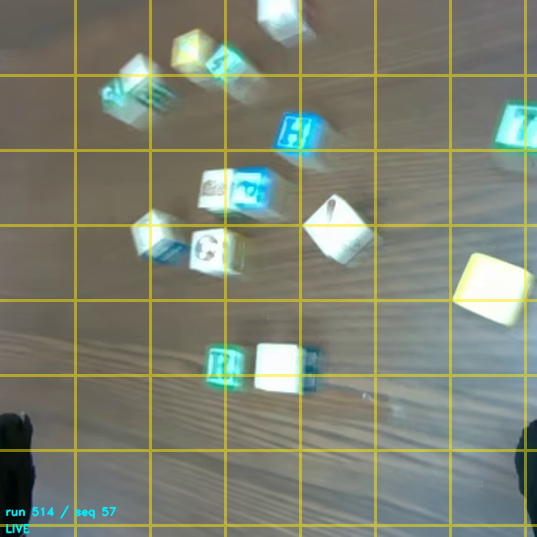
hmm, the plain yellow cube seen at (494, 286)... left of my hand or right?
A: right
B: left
A: right
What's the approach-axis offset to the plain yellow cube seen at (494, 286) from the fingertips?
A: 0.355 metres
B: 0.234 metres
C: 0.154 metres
C: 0.154 metres
